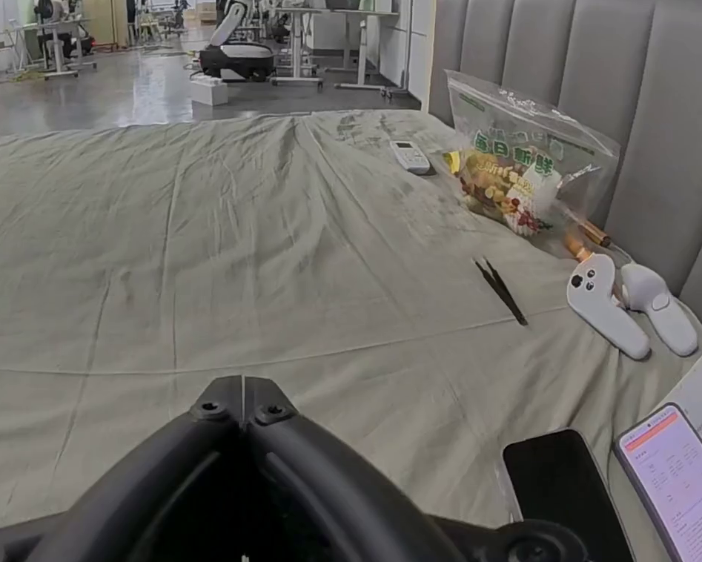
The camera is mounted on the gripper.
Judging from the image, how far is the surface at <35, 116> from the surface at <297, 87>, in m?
Roughly 2.420m.
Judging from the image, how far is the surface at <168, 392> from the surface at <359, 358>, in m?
Roughly 0.161m.
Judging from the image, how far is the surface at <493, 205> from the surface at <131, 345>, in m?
Roughly 0.481m.
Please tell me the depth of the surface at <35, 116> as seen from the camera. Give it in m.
Roughly 2.670m.
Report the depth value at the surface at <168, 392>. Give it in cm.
Roughly 30.9cm.
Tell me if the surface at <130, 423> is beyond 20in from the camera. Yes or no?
No.
